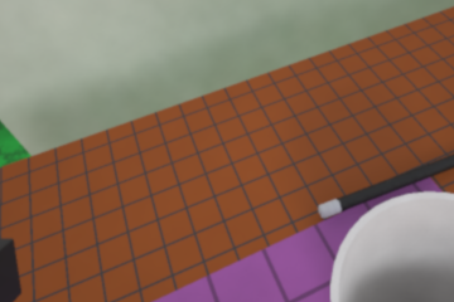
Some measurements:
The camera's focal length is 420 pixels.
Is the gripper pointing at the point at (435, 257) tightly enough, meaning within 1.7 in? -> no
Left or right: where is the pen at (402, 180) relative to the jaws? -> right
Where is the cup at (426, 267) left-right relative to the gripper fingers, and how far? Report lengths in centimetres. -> right: 8.5 cm
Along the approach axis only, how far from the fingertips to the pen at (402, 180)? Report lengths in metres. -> 0.198 m
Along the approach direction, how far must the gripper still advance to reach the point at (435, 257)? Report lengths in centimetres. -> 10.8 cm
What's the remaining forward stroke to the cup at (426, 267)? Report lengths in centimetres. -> 11.3 cm
